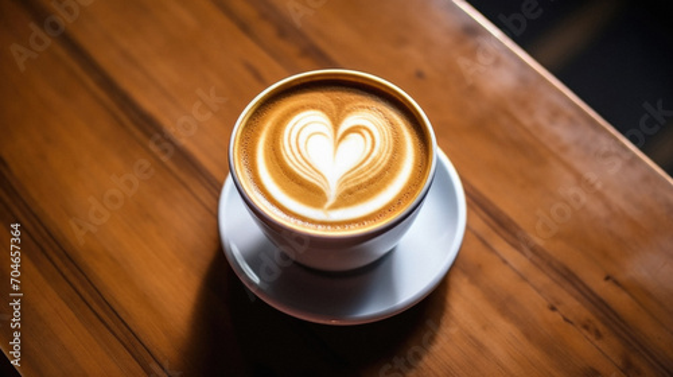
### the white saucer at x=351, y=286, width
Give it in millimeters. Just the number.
115

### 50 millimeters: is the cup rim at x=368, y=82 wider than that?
Yes.

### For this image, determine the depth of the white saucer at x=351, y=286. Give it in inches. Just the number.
18.1

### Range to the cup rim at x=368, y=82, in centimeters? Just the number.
46.4

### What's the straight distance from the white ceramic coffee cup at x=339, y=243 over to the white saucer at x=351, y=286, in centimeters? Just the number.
5.0

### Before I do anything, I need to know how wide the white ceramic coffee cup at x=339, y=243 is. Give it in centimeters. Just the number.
9.6

